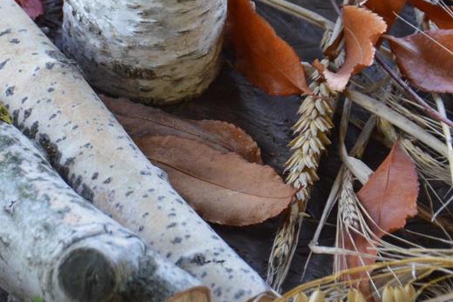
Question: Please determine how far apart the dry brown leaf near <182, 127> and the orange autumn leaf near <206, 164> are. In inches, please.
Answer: 0.9in

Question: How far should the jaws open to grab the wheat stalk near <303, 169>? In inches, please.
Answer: 0.5in

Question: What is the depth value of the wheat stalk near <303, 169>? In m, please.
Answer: 0.640m

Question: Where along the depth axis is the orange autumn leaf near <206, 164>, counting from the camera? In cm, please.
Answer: 65.2cm

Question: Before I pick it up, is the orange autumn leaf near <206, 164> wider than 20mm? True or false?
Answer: True

